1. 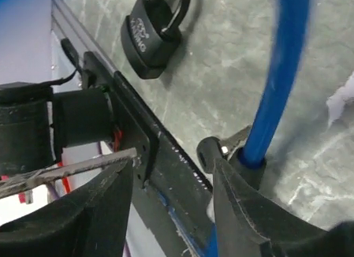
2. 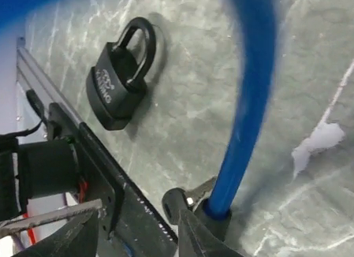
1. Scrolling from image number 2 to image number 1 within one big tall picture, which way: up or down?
down
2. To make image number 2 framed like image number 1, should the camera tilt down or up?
down
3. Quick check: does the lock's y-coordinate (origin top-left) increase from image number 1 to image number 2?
yes
